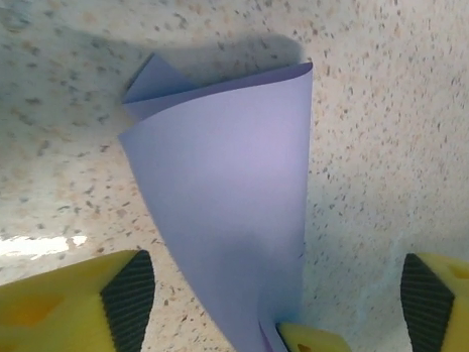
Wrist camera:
Question: what's the side-to-side gap from the fingers to the sheet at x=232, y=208
Report lengths in inches.
Answer: Left: 0.7 inches.

Question: How far back from the lens is the sheet?
a: 6.2 inches
b: 2.8 inches
c: 13.5 inches
Answer: a

